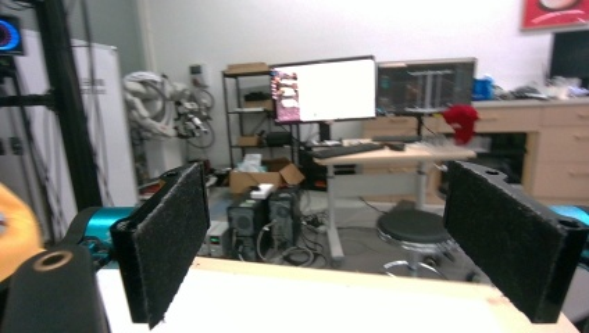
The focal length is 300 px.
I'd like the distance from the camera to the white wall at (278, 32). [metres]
Somewhere near 3.13 meters.
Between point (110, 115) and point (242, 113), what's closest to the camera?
Point (110, 115), I think.
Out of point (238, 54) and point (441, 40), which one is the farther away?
I'd go with point (238, 54).
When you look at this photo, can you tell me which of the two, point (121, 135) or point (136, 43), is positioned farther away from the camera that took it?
The farther one is point (136, 43).
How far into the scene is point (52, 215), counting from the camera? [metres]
Close to 1.17 meters.
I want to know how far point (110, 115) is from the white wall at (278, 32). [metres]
The distance is about 1.83 meters.
